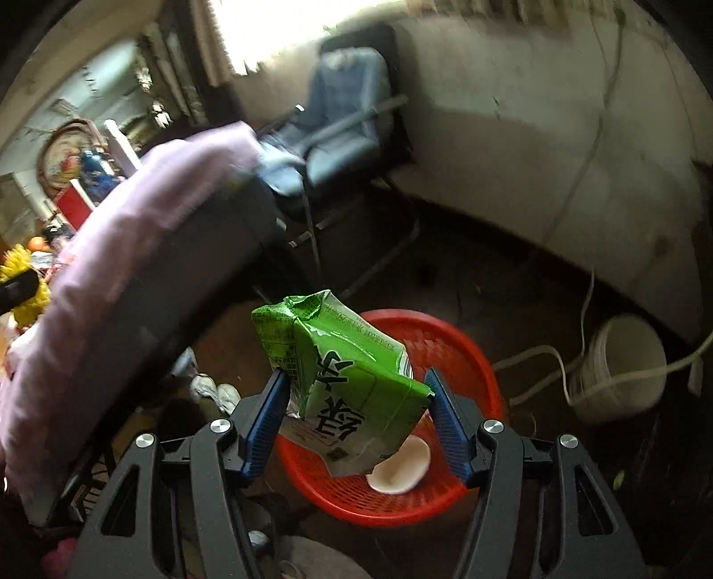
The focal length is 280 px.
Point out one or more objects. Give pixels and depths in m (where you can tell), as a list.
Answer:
- crumpled green carton (348, 383): 0.099 m
- white round lid (401, 468)
- yellow wad (30, 312)
- white bucket (624, 370)
- blue chair (339, 125): 0.592 m
- white cable (543, 348)

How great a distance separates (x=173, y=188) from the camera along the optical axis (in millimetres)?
183

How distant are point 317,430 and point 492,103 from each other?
882 millimetres

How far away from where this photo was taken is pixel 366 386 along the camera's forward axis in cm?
9.9

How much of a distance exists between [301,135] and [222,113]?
1029mm

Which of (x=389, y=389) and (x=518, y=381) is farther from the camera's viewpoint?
(x=518, y=381)

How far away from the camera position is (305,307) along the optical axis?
117 mm

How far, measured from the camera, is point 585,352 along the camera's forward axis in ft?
2.173

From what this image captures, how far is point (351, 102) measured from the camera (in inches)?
29.33

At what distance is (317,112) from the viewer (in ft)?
2.898

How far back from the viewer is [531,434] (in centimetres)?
59.9

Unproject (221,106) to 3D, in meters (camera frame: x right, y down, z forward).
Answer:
(-0.931, -1.342, 1.329)

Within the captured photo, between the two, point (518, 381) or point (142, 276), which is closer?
point (142, 276)

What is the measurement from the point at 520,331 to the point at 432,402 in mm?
861

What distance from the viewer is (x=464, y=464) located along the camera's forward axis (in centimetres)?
6.4

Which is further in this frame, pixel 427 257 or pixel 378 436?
pixel 427 257

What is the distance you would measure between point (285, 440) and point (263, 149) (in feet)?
0.896

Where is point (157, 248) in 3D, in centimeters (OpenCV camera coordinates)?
(-17.3, -4.7, 18.6)
